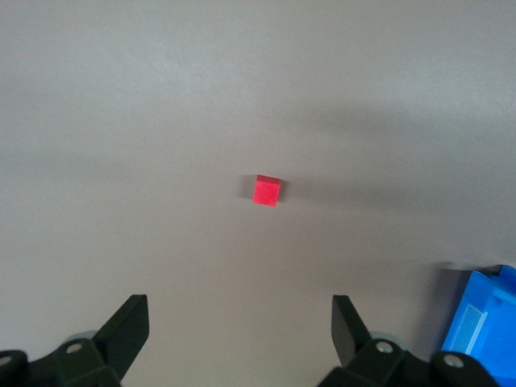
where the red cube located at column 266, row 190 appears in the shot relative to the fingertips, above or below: Above
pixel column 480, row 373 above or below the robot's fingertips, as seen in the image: Below
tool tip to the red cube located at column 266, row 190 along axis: 29.2 centimeters
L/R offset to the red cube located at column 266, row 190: Right 1.8 centimeters
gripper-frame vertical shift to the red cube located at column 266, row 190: Up 4.6 centimeters
